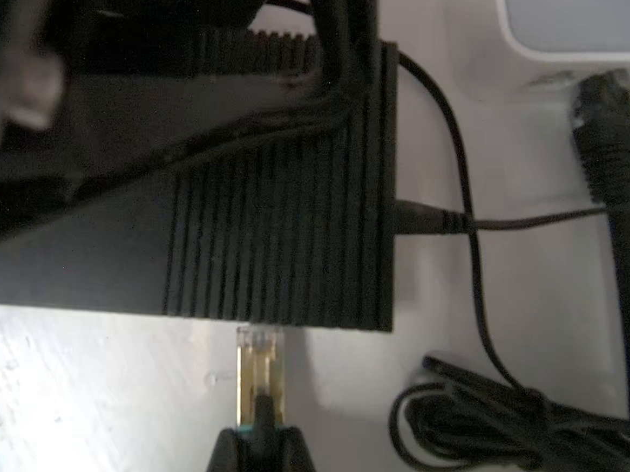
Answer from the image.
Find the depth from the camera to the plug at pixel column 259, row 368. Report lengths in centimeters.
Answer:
9 cm.
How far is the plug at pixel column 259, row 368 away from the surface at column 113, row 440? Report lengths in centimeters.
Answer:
5 cm.
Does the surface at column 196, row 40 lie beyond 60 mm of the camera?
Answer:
Yes.
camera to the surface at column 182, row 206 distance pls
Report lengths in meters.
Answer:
0.08 m.
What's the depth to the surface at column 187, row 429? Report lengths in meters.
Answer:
0.10 m.
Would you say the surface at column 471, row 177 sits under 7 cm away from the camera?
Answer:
No.
